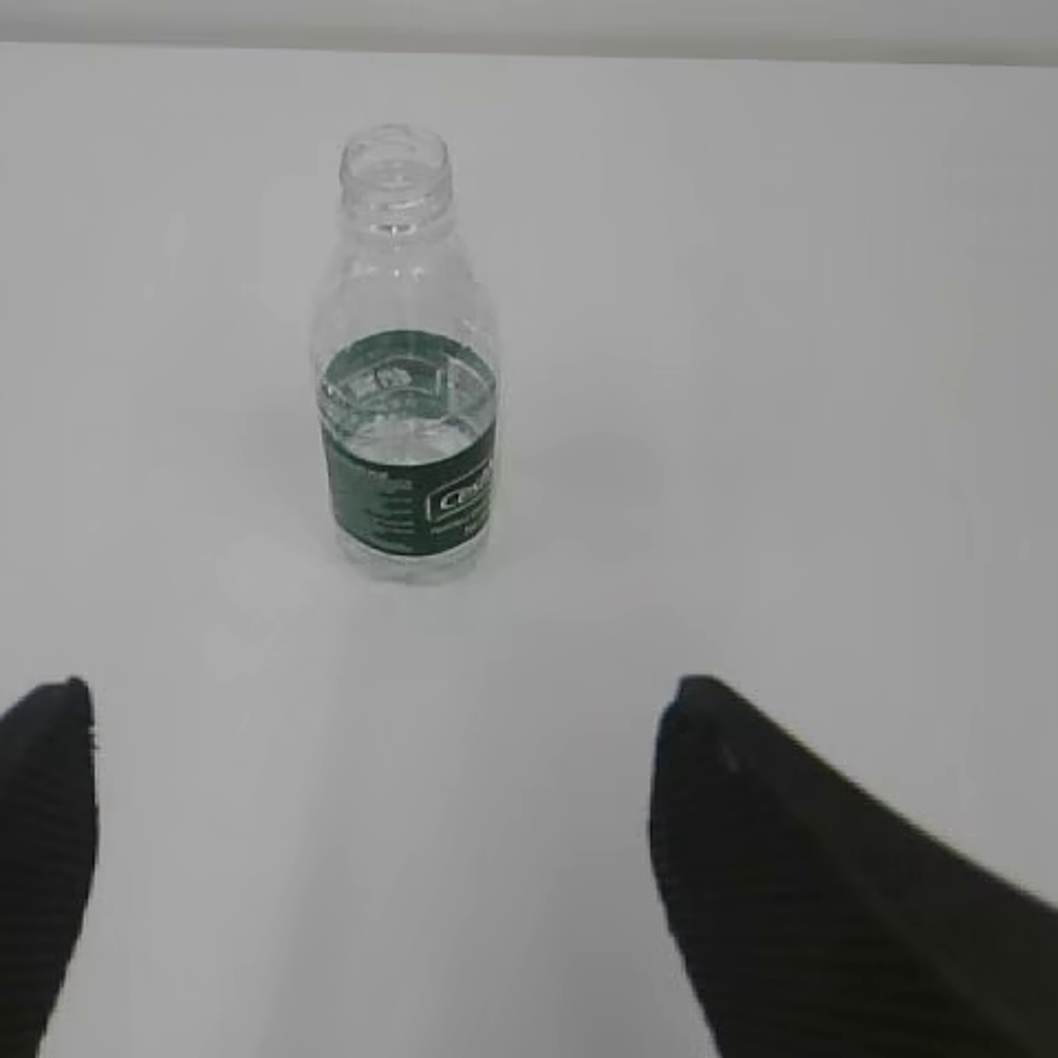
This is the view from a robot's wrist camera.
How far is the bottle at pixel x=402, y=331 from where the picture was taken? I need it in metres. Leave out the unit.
0.31
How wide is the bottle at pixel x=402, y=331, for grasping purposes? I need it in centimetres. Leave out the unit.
6
